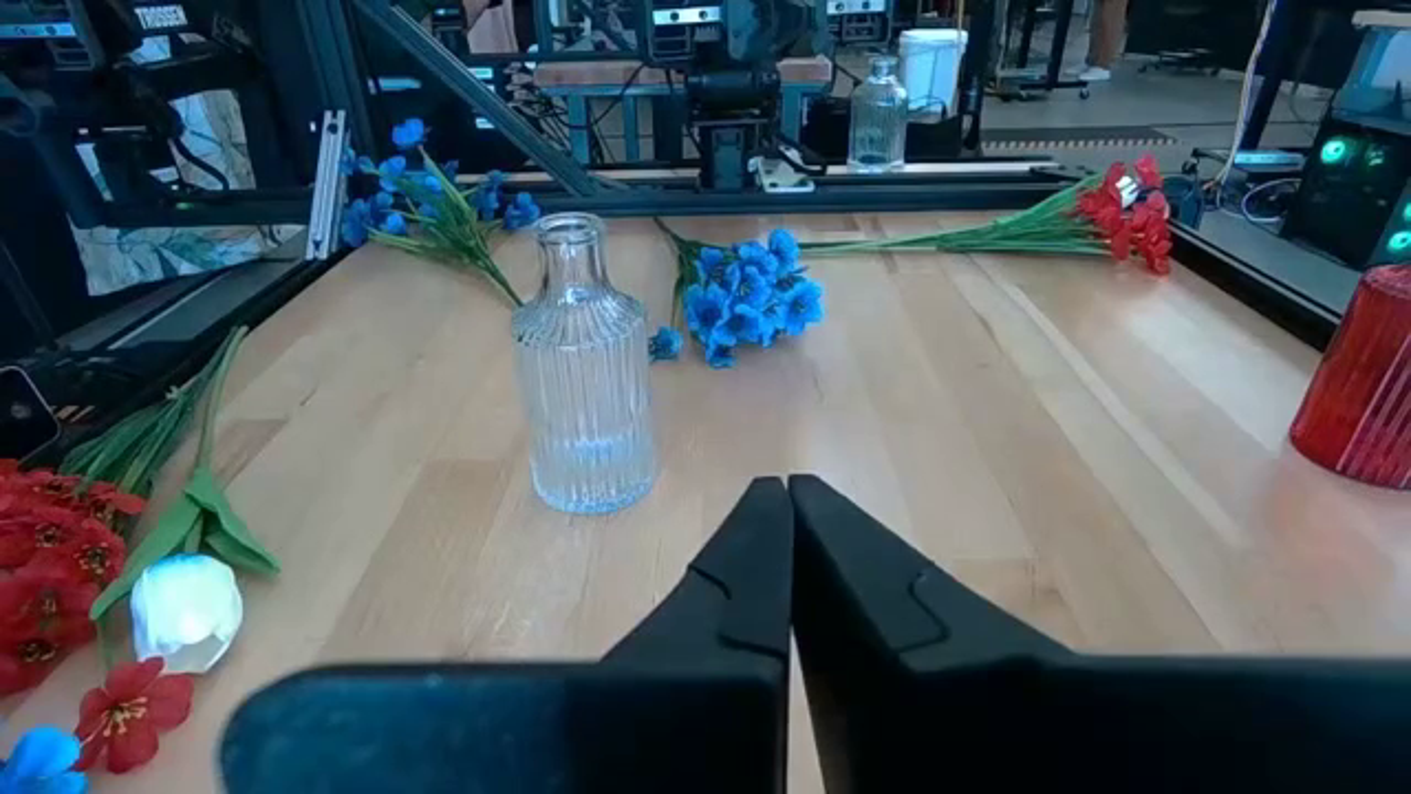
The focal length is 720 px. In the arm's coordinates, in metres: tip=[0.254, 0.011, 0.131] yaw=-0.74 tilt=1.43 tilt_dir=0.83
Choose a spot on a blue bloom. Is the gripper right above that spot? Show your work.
Blue bloom: pixel (36, 757)
Where the gripper would land: below the picture
Offset right in the picture: about -0.201 m
Offset up in the picture: about 0.042 m
Picture right, in the arm's axes = (cos(yaw), sin(yaw)) = (cos(-0.74), sin(-0.74)) = (0.738, -0.674)
Picture up, in the arm's axes = (-sin(yaw), cos(yaw)) = (0.674, 0.738)
Move = offset right * picture right + offset up * picture up = -0.201 * (0.738, -0.674) + 0.042 * (0.674, 0.738) = (-0.120, 0.166) m
Goal = tip + move = (0.254, 0.011) + (-0.120, 0.166) = (0.134, 0.177) m
Distance to move = sqrt((-0.120)^2 + 0.166^2) = 0.205 m
Lined up (within 0.02 m)? 0.205 >= 0.02, so no
